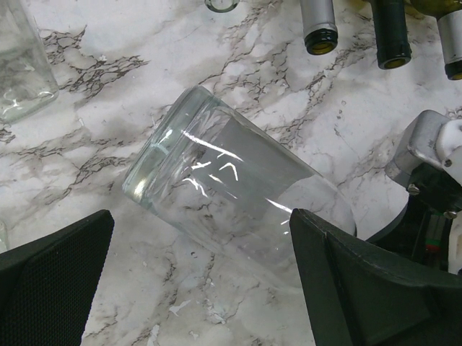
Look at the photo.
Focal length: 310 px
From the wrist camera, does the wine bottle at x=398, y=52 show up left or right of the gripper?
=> Right
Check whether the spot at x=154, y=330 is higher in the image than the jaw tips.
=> No
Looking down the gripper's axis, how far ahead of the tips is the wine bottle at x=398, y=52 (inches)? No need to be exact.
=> 8 in
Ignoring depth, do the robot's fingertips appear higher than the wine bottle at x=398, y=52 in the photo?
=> No
